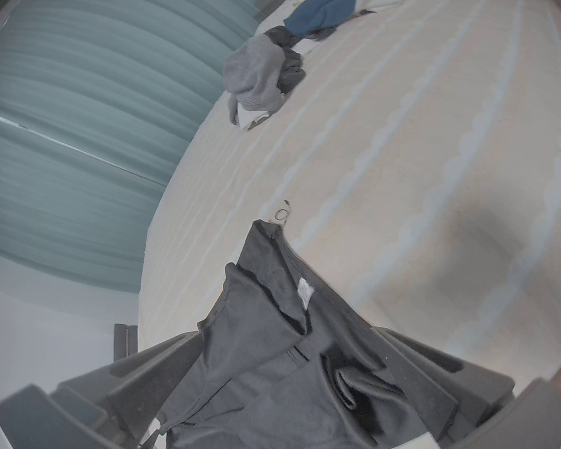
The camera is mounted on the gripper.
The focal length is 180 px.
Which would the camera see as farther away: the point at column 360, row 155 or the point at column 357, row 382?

The point at column 360, row 155

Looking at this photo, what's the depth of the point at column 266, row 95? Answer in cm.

29.7 cm

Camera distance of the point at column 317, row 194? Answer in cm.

19.1 cm

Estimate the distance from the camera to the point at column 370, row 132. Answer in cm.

16.8 cm

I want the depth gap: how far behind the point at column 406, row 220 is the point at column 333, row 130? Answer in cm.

8.5 cm

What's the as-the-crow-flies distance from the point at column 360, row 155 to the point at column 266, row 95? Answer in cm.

23.2 cm

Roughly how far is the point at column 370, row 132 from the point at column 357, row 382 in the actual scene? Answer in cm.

21.5 cm

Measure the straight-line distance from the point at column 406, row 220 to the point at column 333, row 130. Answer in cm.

14.1 cm

